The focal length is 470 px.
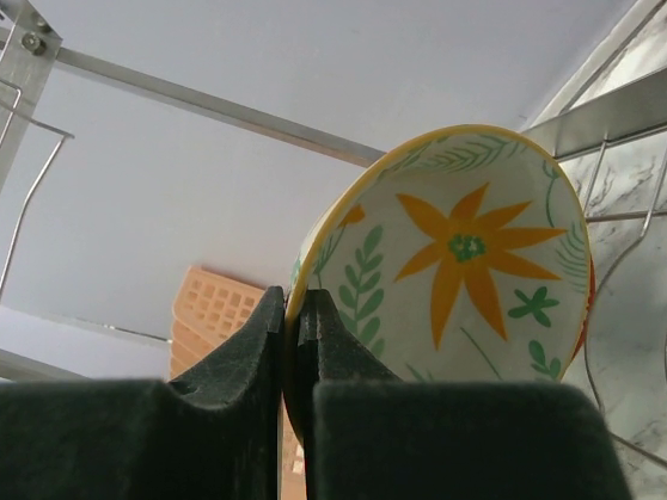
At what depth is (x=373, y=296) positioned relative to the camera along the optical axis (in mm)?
168

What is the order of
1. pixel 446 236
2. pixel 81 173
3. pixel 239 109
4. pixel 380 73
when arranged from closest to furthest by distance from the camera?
pixel 446 236 → pixel 239 109 → pixel 380 73 → pixel 81 173

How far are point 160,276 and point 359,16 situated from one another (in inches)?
21.75

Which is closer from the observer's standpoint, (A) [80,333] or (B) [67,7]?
(B) [67,7]

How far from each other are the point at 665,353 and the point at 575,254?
7.2cm

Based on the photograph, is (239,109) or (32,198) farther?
(32,198)

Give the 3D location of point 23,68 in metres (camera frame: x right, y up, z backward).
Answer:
(-0.191, 0.112, -0.277)

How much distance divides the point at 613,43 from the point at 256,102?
294mm

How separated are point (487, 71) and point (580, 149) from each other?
6.73 inches

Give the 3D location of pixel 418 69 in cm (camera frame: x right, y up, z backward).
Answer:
(7.1, 15.1, -39.2)

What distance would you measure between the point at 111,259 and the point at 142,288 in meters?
0.085

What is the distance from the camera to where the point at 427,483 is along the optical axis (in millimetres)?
31

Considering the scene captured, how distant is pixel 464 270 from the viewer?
185mm

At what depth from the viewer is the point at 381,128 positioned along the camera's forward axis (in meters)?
0.448

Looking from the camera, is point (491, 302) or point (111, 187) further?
point (111, 187)

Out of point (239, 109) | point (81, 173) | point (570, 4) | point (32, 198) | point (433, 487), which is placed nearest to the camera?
point (433, 487)

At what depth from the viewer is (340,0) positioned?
0.353 meters

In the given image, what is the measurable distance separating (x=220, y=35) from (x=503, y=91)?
0.245 meters

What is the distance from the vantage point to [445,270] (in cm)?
18.2

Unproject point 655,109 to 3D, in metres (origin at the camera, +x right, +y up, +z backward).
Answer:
(0.131, 0.058, -0.193)

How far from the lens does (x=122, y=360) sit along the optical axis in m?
0.948

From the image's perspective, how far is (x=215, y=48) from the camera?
15.93 inches

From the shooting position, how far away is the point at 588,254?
0.582ft
